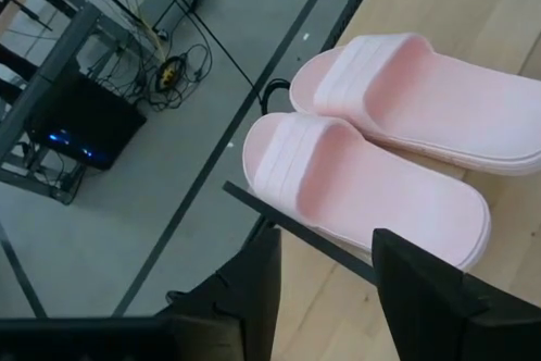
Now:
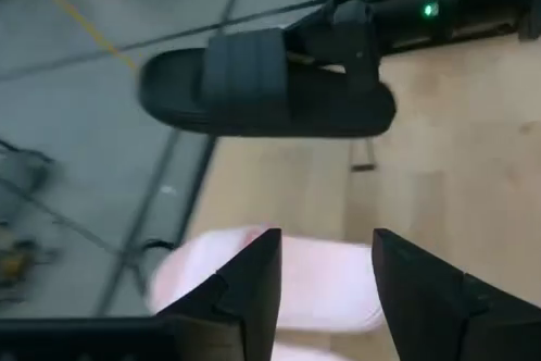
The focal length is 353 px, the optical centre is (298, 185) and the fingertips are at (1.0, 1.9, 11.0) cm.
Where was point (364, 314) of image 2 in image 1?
[526, 151]
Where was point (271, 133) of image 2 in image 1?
out of view
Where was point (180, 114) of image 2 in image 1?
out of view
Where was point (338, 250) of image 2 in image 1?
[514, 80]
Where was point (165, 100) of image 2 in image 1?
out of view
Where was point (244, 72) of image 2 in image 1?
out of view
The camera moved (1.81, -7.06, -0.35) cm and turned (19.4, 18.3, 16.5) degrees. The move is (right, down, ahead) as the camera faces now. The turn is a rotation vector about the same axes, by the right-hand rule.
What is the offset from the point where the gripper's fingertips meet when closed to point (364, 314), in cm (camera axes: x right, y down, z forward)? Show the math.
Match in image 1: (526, 151)
Lens distortion: small
Without the rotation = (526, 151) rotated by (-19.4, -18.3, -16.5) degrees = (390, 227)
Parallax in y = 227 - 314 = -87 px
Pixels from centre = 227 - 185 = 42 px
Depth = (focal length * move down - pixels from centre * move ahead) / parallax = (353 * (-7.06) - 42 * (-0.35)) / (-87) = (-2492.18 - (-14.7)) / (-87) = -2477.48 / (-87) = 28.5 cm
Right of the camera = (x - centre x) * depth / focal length = (364 - 298) * 28.5 / 353 = 5.3 cm
Down from the camera = (y - centre y) * depth / focal length = (314 - 185) * 28.5 / 353 = 10.4 cm
Offset = (right, down, depth) - fingertips = (5.3, 10.4, 28.5) - (1.0, 1.9, 11.0) = (4.3, 8.5, 17.5) cm
Would the fingertips close on that exact spot? no
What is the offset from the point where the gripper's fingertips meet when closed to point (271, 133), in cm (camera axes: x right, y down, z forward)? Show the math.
Match in image 1: out of view, so can't triangulate
Depth ≈ 28.9 cm
Right of the camera = (x - centre x) * depth / focal length = (271 - 298) * 28.9 / 353 = -2.2 cm
Down from the camera = (y - centre y) * depth / focal length = (133 - 185) * 28.9 / 353 = -4.3 cm
Offset = (right, down, depth) - fingertips = (-2.2, -4.3, 28.9) - (1.0, 1.9, 11.0) = (-3.2, -6.2, 17.9) cm
Would the fingertips close on that exact spot? no
